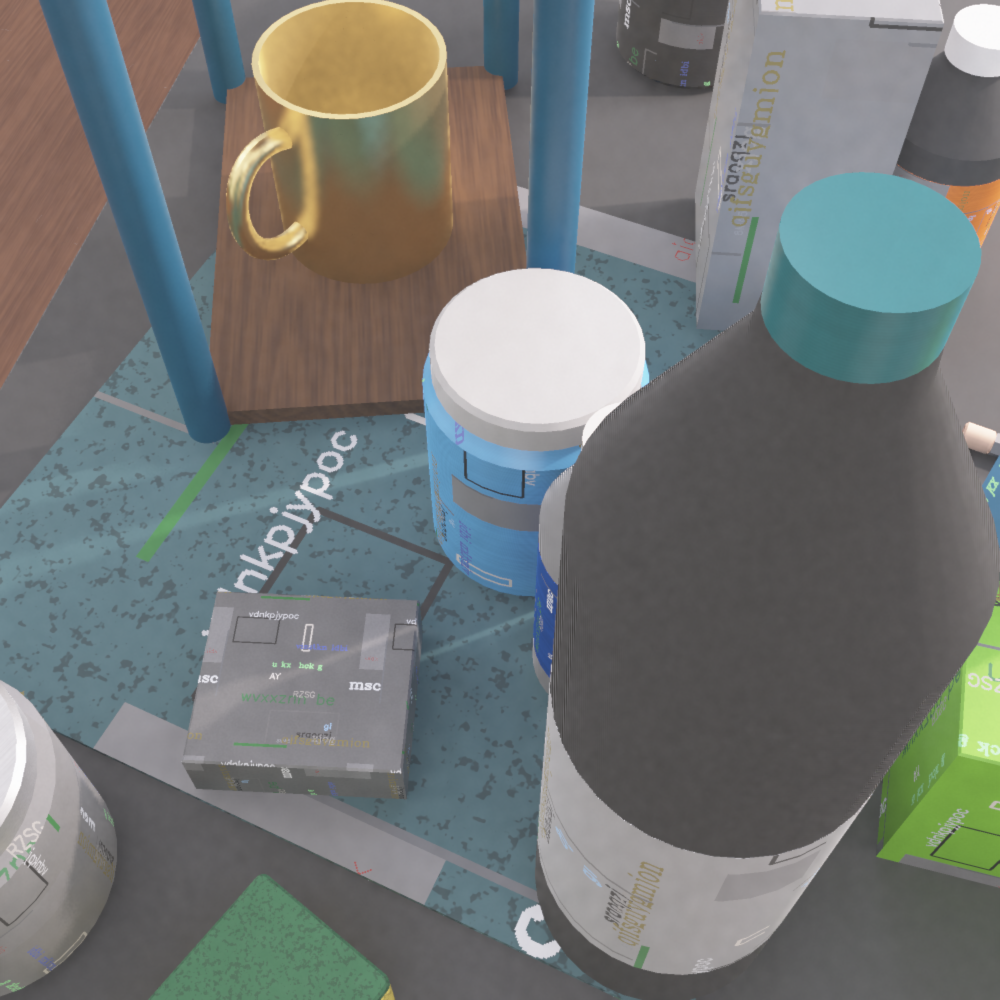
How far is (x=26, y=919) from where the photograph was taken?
38.3 cm

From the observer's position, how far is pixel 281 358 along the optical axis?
0.565m

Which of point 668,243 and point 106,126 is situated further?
point 668,243

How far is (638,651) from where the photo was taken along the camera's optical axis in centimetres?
23.0

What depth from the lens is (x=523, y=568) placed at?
1.576 feet

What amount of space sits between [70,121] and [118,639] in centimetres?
130.2

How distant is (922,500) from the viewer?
20.7 centimetres

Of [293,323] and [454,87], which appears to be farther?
[454,87]

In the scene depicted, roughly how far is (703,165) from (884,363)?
451 mm

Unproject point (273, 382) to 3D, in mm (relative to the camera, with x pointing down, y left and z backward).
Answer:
(-54, 104, -557)

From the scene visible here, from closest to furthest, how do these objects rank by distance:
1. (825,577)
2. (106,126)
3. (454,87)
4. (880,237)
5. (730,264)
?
(880,237), (825,577), (106,126), (730,264), (454,87)

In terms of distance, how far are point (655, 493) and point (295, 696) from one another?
26.1 cm

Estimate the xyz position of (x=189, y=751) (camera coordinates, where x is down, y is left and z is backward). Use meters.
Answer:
(0.090, 0.112, -0.437)

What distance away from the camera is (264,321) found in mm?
578

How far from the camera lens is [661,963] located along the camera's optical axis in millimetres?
373

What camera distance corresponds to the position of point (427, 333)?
0.574m

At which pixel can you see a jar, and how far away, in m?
(517,408), 0.415 m

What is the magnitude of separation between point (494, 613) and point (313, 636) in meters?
0.078
